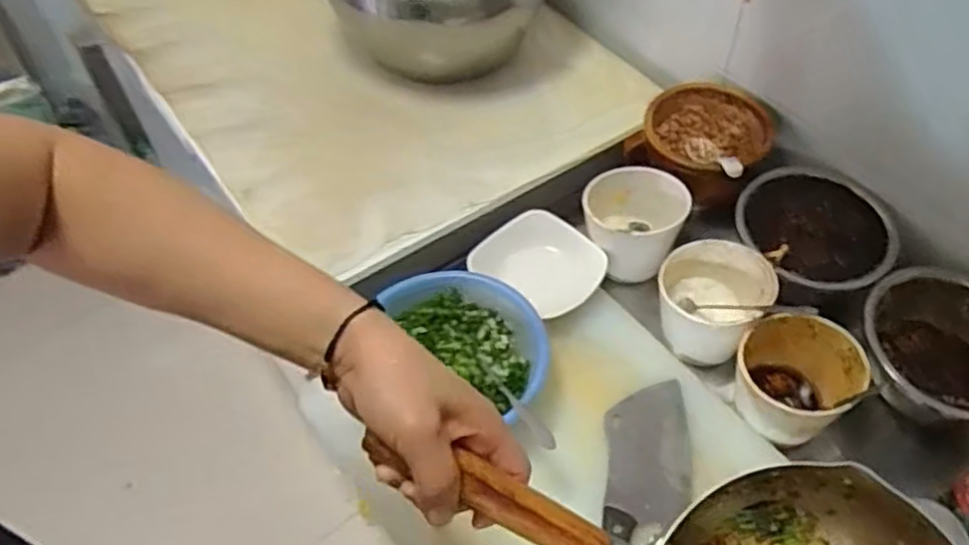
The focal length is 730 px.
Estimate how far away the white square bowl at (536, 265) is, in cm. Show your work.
Edge pixels: (491, 234), (591, 298)
Real size: about 12.9 cm
Size in pixels = sqrt((591 - 491)^2 + (298 - 234)^2) = 119 px
Distance = focal length * real size / size in pixels = 730 * 12.9 / 119 = 79.1 cm
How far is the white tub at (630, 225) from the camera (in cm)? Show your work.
Edge pixels: (631, 165), (631, 284)
Real size: about 13.6 cm
Size in pixels = 284 - 165 = 119 px
Distance = focal length * real size / size in pixels = 730 * 13.6 / 119 = 83.4 cm
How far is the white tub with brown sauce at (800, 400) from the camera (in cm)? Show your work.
Edge pixels: (734, 379), (872, 379)
Real size: about 13.4 cm
Size in pixels = 872 - 734 = 138 px
Distance = focal length * real size / size in pixels = 730 * 13.4 / 138 = 70.9 cm
